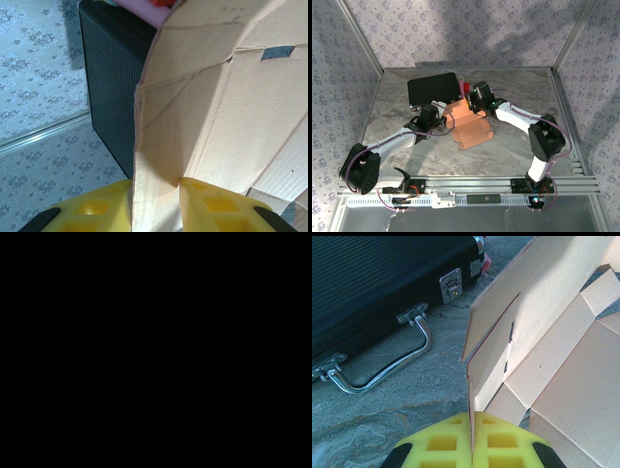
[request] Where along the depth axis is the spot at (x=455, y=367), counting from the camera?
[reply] It's about 20.6 cm away.
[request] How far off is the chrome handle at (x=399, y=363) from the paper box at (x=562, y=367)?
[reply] They're about 17.2 cm apart.
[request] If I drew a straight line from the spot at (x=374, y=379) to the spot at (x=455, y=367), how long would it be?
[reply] Best guess: 8.4 cm.
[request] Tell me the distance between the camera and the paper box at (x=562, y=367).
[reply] The camera is 19.7 cm from the paper box at (x=562, y=367).
